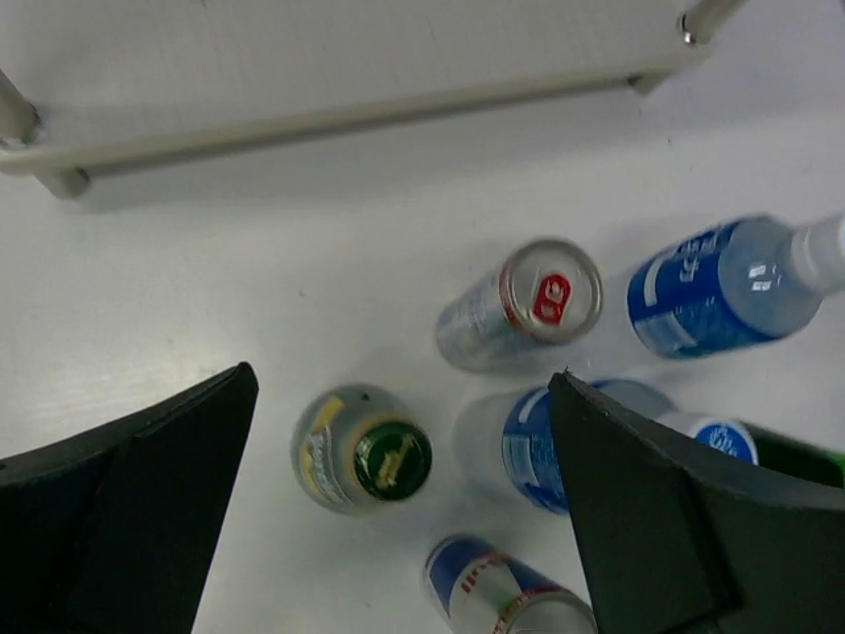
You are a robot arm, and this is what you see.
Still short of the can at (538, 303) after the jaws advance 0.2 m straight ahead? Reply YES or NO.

NO.

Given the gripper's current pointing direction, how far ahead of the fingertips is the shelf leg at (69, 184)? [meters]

0.184 m.

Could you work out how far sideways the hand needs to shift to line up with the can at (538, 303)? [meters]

Right: 0.060 m.

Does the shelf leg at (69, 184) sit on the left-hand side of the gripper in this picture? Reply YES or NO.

YES.

